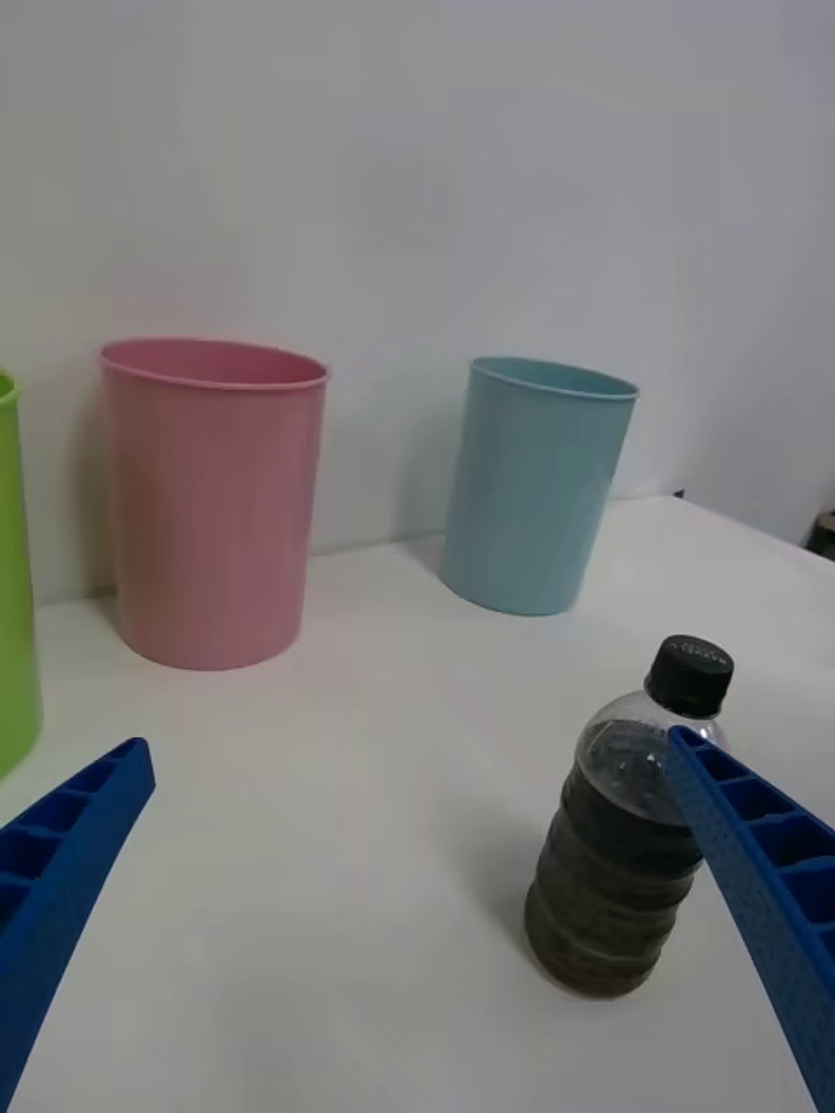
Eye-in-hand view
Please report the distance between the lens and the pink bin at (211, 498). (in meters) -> 0.463
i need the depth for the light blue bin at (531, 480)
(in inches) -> 24.3
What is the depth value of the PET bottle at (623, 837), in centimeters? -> 29.0
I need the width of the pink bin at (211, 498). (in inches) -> 5.6
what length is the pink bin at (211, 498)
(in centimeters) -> 26.6
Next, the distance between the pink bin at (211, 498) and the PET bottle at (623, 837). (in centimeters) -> 32.7
